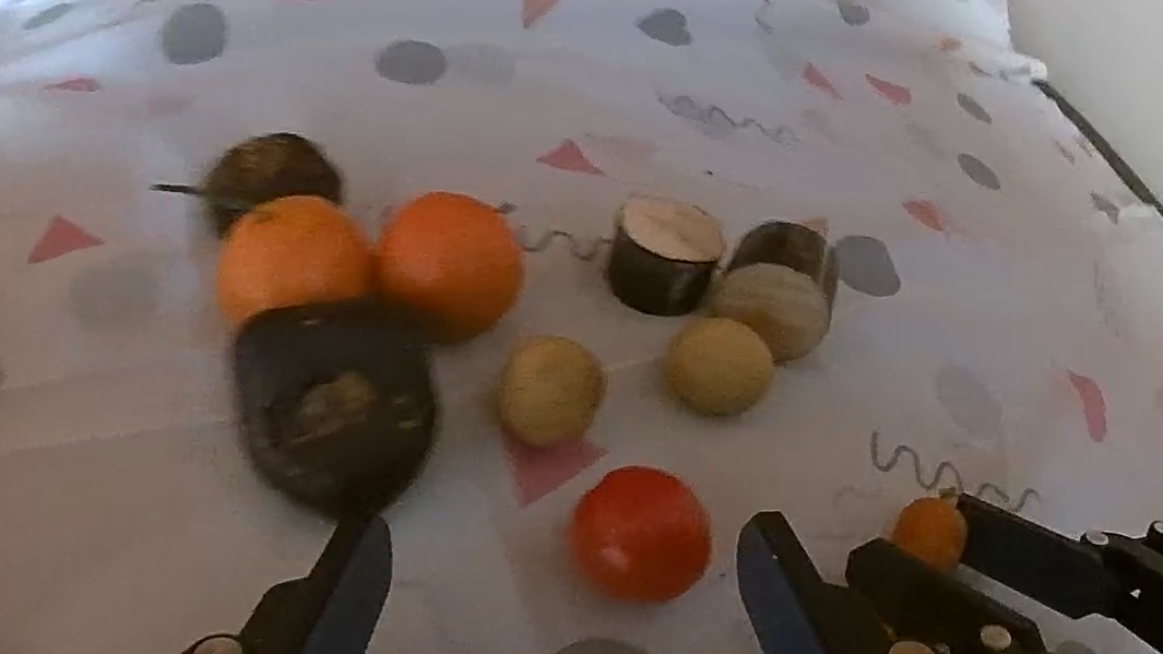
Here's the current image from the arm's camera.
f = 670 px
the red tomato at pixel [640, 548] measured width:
3 centimetres
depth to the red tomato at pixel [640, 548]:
13 centimetres
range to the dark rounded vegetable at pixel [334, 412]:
13 centimetres
